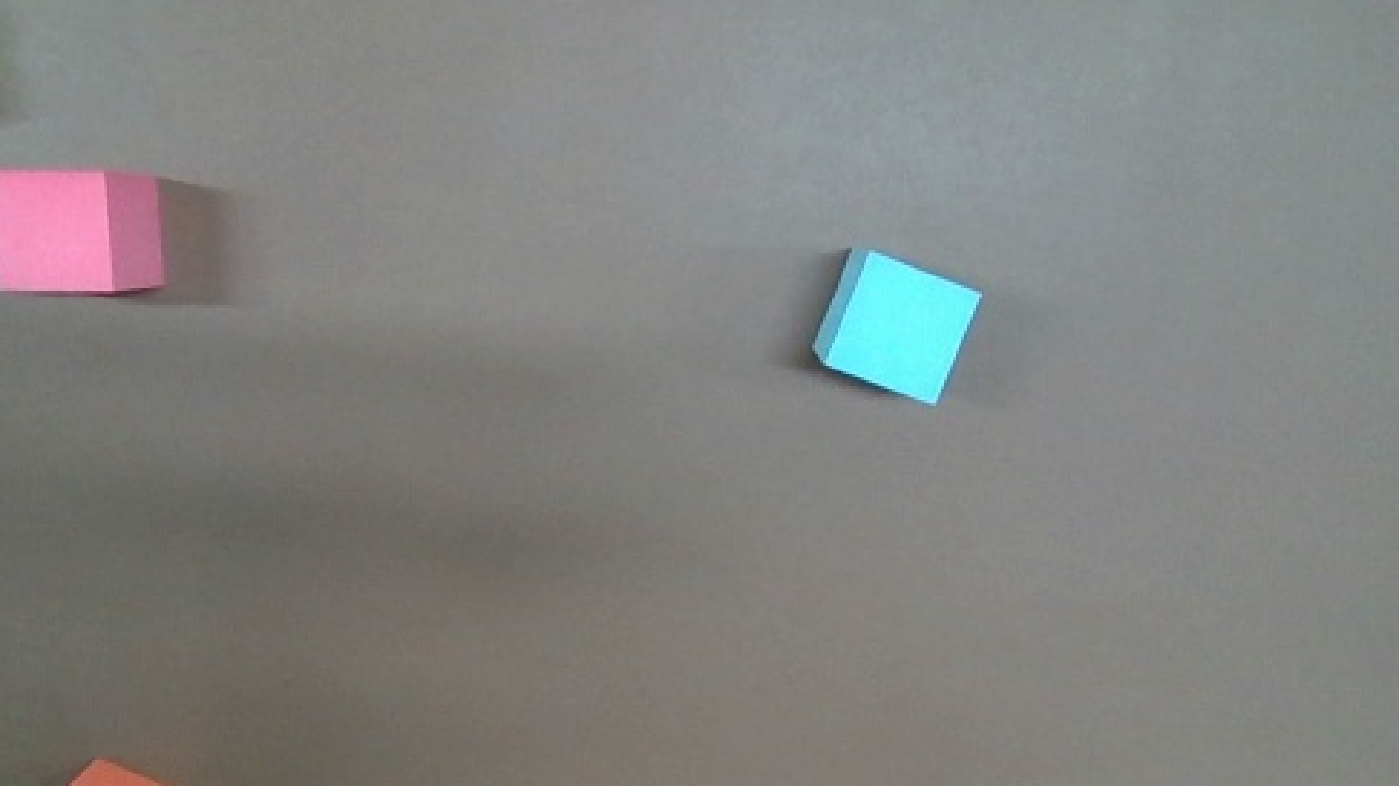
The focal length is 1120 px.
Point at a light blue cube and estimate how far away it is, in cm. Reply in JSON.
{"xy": [899, 323], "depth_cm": 53.8}
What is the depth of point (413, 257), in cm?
59.9
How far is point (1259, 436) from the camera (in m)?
0.596
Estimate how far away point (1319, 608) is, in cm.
61.3
